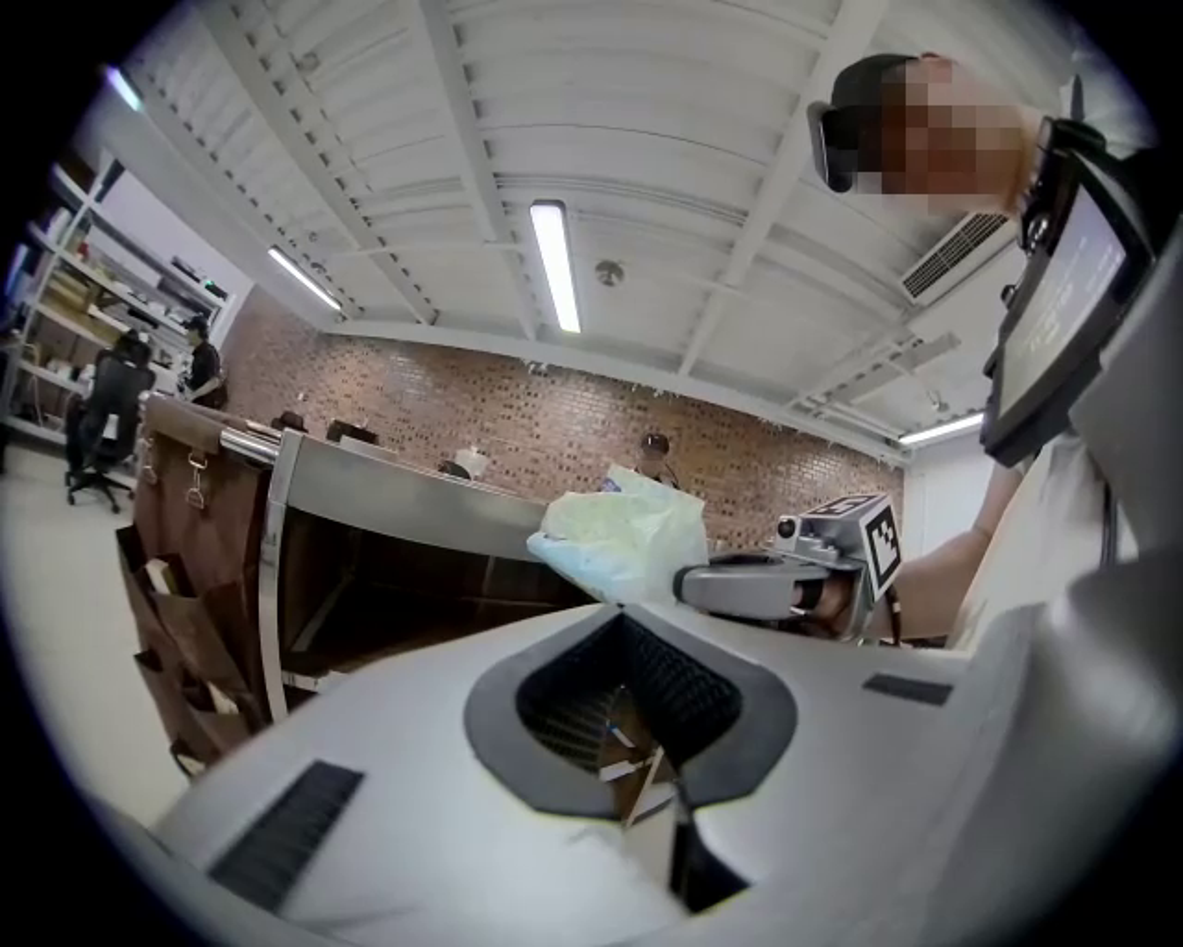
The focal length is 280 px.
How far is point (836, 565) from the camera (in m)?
0.150
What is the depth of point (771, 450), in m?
2.738
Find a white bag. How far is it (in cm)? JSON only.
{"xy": [621, 544], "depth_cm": 17.7}
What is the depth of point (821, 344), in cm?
193.7
